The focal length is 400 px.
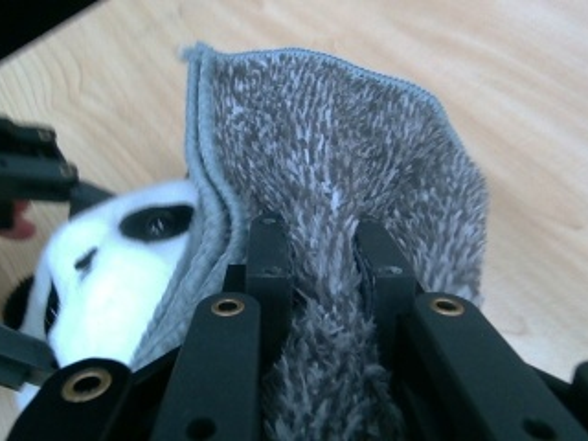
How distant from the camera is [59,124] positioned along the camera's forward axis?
0.300 metres

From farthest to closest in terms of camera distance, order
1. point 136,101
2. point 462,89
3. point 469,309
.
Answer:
point 136,101 → point 462,89 → point 469,309

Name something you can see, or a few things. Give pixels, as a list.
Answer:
- grey cloth (333,157)

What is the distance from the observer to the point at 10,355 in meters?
0.126

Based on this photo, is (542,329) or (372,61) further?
(372,61)

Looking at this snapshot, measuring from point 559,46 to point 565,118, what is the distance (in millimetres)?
59

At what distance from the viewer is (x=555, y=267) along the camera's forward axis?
0.204 meters

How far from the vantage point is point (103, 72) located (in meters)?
0.318

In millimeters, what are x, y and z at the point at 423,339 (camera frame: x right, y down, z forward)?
(21, 20, 67)

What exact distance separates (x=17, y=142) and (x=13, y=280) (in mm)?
123

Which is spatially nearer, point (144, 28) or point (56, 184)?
point (56, 184)

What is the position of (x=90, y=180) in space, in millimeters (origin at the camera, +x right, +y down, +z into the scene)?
(-141, -27, 271)

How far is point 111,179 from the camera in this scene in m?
0.269

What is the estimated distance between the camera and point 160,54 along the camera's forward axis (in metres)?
0.318

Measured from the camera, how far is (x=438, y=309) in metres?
0.072

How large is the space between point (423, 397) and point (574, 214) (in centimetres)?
19.9

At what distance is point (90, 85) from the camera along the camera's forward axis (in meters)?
0.314

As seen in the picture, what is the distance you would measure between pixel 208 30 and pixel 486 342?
327 millimetres
